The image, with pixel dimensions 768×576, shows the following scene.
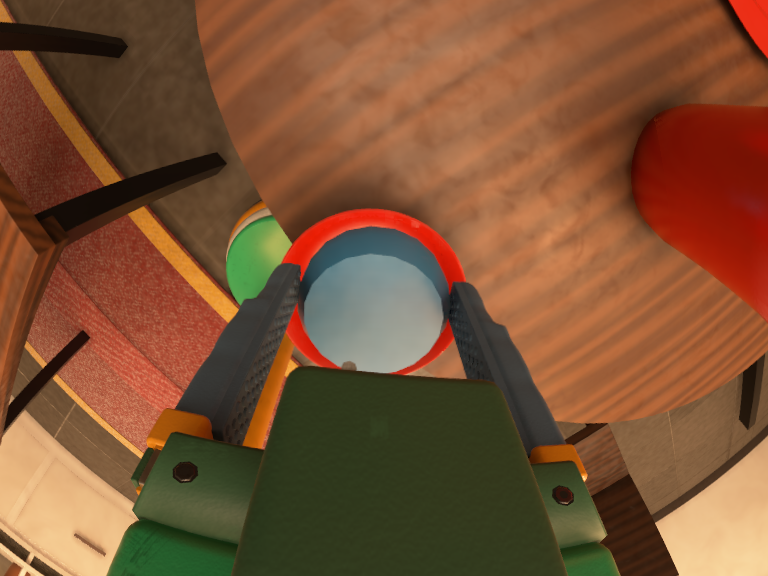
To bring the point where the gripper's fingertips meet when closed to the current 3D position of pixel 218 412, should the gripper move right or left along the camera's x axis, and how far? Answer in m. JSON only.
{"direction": "left", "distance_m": 0.035}

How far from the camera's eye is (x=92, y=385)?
1458mm

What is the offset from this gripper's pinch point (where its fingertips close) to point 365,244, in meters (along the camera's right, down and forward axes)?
(-0.003, -0.018, -0.022)

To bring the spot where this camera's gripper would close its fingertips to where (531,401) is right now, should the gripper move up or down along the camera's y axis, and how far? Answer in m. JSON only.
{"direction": "down", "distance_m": 0.031}

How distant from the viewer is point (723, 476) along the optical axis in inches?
78.32

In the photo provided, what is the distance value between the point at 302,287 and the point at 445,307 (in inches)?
2.46

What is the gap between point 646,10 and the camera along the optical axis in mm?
235

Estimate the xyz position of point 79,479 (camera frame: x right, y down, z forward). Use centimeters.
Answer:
(-220.2, 138.5, 174.7)

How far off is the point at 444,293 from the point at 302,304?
0.061 metres

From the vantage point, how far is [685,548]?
1806mm

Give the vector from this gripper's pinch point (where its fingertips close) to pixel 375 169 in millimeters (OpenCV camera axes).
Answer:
(-4, -108, 152)

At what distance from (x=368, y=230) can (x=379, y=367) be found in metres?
0.063

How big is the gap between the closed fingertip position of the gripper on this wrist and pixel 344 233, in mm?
29

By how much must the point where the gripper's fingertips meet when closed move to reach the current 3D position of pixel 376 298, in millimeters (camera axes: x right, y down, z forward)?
(1, 4, -17)

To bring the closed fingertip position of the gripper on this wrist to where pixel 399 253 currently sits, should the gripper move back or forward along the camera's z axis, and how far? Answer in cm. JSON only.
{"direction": "back", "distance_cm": 2.3}

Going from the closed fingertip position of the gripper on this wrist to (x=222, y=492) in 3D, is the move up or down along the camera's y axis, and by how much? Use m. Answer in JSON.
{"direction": "down", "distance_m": 0.033}

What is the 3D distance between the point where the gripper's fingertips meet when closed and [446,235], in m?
0.198

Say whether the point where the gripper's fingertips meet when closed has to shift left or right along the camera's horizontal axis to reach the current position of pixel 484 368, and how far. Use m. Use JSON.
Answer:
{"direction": "right", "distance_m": 0.036}

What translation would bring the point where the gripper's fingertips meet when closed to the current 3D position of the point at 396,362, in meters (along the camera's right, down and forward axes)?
(0.010, 0.034, -0.003)

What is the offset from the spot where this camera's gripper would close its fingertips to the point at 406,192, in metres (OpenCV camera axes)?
(0.025, -0.088, 0.162)
